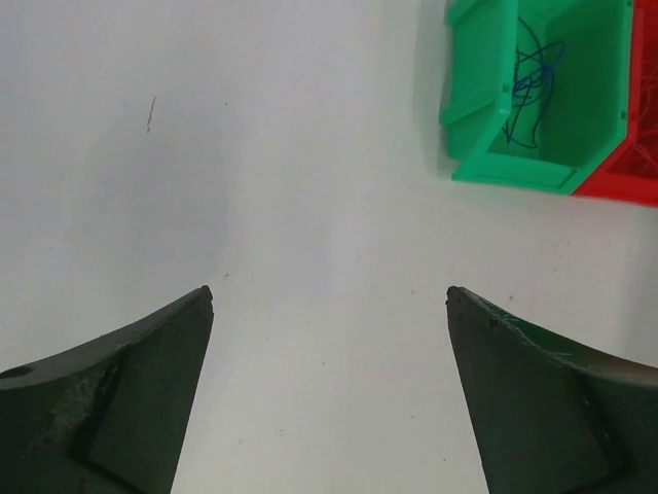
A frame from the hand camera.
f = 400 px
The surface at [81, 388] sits 7.2 cm from the camera.
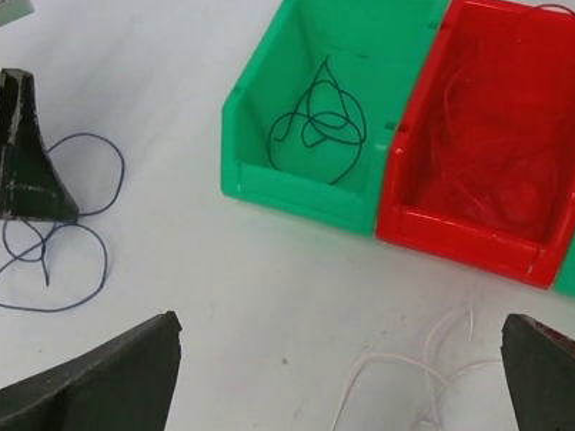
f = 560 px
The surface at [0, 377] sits 42.4 cm from the camera.
